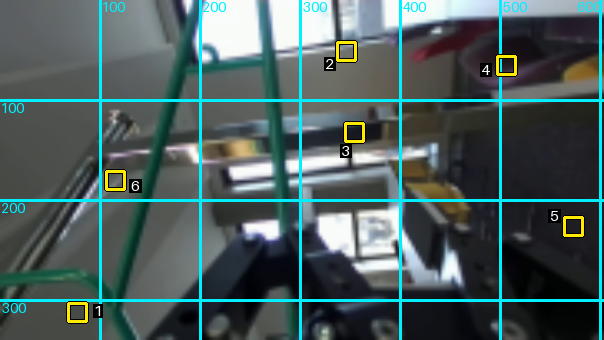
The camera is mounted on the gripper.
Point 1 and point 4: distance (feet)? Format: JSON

{"result_ft": 6.6}

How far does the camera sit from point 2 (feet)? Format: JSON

{"result_ft": 10.8}

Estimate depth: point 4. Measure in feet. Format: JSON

{"result_ft": 3.9}

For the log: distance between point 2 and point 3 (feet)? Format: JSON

{"result_ft": 10.6}

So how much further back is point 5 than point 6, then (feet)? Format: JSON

{"result_ft": 0.9}

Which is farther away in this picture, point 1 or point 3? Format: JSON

{"result": "point 1"}

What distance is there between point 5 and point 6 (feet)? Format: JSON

{"result_ft": 8.4}

